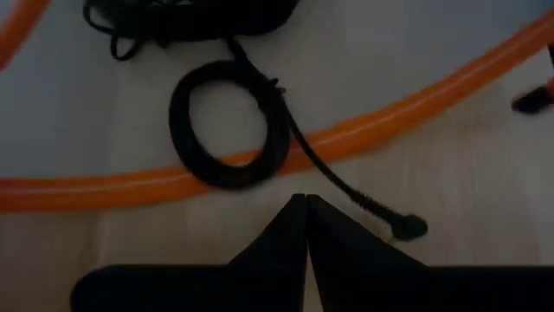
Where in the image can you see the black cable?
(230,126)

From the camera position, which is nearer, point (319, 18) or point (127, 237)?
point (127, 237)

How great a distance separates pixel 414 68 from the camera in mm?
182

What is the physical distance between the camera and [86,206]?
0.447ft

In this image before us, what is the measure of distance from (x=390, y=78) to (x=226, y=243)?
5.53 inches

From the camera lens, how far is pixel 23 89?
0.157 metres

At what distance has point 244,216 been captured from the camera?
14.4 cm

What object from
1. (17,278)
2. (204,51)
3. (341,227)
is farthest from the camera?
(204,51)

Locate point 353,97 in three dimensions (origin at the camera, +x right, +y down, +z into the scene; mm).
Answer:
(45, -38, 171)

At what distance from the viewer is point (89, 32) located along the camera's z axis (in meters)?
0.173

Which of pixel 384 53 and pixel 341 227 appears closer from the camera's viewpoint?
pixel 341 227

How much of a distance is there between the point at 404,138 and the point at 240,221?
0.107 meters

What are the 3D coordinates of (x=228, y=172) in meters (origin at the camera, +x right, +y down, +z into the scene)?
(-0.026, 0.006, 0.143)

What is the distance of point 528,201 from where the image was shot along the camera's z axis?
0.527 feet

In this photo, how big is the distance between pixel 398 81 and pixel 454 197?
7.7 cm

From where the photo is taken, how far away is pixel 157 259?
134 millimetres

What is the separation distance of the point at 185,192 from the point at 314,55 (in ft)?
0.382

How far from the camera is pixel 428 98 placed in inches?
5.55
